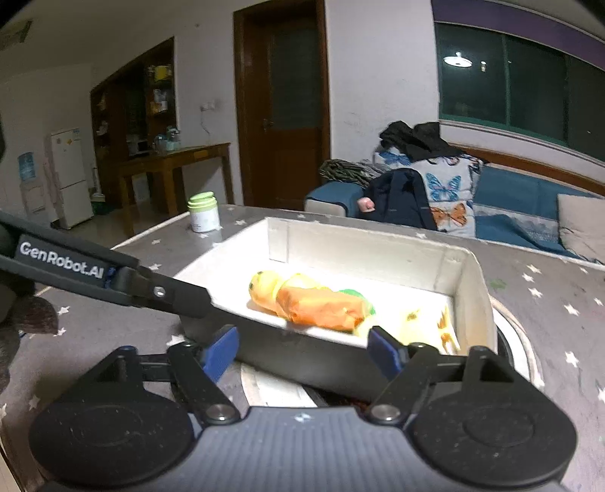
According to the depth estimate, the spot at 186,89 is 2.25 m from the camera.
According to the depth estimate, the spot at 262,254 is 0.40 m from the camera.
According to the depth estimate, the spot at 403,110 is 1.63 m from the camera.
